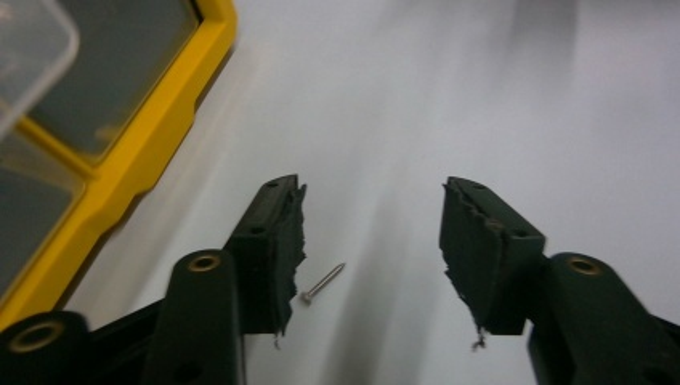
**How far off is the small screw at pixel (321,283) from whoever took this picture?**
~6.3 in

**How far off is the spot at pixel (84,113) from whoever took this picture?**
~6.1 in

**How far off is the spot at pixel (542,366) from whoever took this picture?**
~2.6 in

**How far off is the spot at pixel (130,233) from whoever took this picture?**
~7.1 in

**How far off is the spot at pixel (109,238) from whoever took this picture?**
~7.0 in

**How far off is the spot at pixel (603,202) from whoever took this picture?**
~6.7 in

